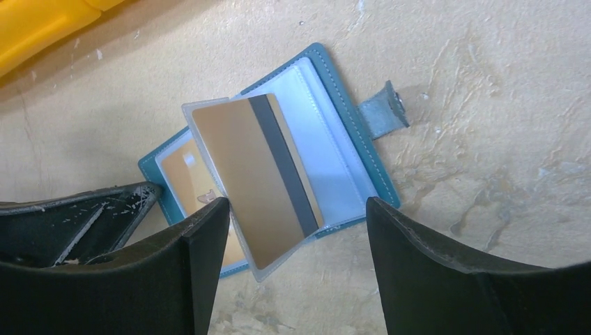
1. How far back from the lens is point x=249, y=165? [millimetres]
Estimated at 156 millimetres.
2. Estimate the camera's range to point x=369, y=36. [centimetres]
Point x=369, y=36 sits about 16.2 centimetres away.
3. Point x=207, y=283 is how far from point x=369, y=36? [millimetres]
About 144 millimetres apart.
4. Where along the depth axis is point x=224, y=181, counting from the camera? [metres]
It's about 0.144 metres away.
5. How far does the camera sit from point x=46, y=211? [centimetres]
Depth: 17.4 centimetres.
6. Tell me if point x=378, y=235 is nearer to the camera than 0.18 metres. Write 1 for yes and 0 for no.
1
